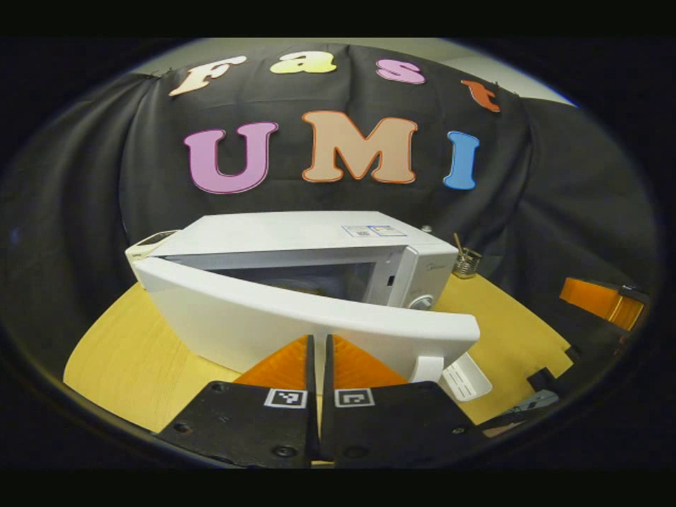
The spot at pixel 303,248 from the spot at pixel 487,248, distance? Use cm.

around 85cm

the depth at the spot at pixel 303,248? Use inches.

around 9in

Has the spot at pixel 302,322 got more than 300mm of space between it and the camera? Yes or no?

no

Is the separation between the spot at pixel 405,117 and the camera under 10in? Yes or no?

no

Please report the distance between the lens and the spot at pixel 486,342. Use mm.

around 364mm

